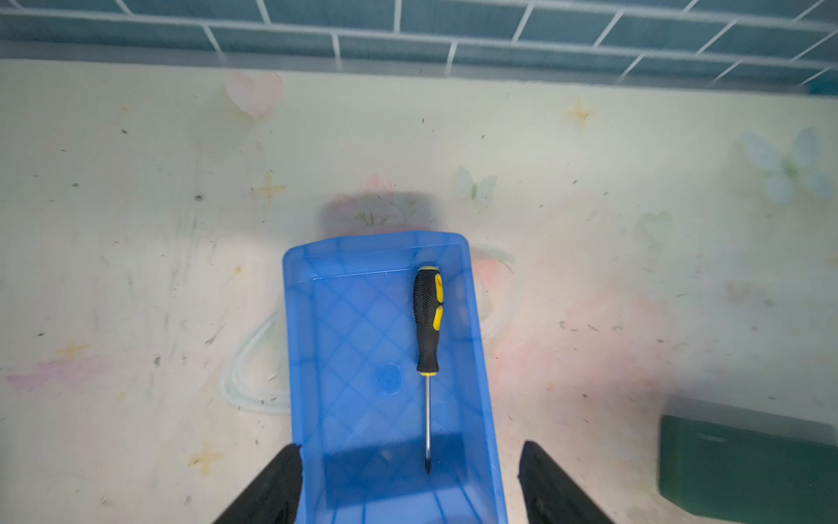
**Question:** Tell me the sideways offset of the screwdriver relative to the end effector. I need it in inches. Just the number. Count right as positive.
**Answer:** 0.5

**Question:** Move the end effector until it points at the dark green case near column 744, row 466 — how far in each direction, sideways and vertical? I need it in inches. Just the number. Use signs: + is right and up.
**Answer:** [11.1, -6.4]

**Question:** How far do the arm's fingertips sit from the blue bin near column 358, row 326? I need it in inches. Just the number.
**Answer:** 6.6

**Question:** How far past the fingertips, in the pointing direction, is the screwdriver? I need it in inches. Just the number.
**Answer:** 5.5

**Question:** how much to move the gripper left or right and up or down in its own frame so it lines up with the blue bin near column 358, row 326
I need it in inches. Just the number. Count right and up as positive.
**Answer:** [-1.9, -2.7]

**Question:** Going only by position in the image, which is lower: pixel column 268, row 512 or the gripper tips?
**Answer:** pixel column 268, row 512

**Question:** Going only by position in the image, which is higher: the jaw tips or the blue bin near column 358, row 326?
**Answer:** the blue bin near column 358, row 326

